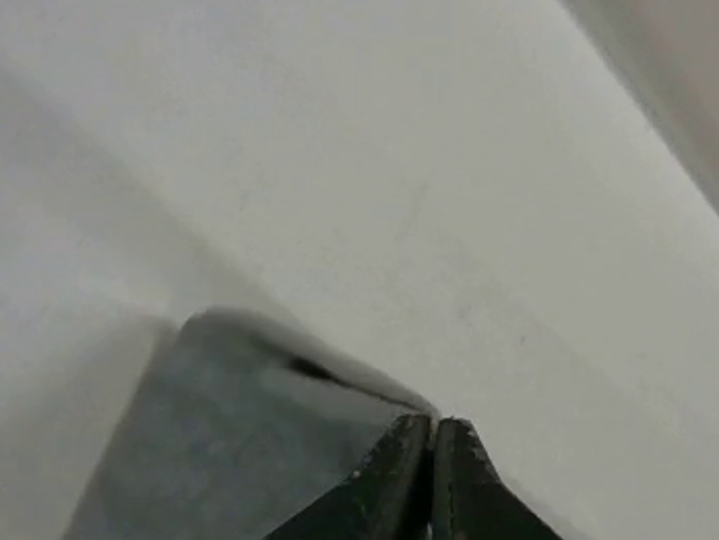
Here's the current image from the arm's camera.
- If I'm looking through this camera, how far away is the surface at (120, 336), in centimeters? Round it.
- About 27 centimeters.
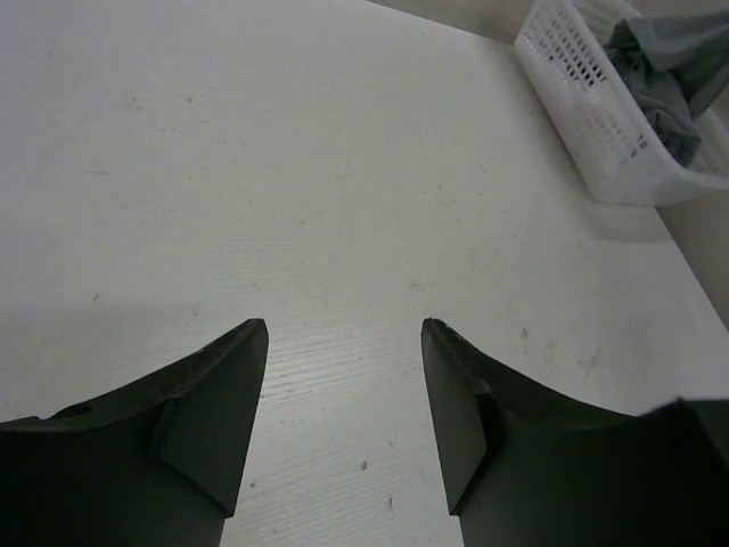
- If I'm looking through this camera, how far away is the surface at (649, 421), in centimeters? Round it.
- About 4 centimeters.
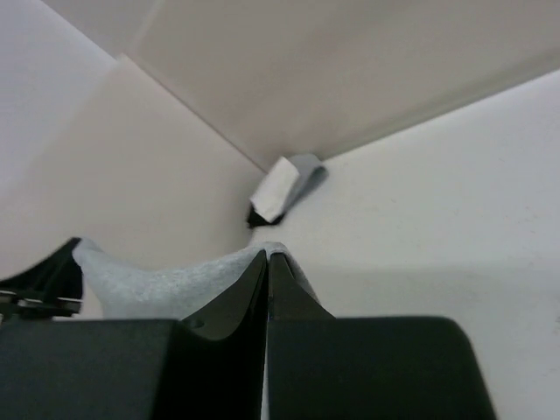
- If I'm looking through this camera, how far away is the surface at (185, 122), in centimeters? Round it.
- About 99 centimeters.
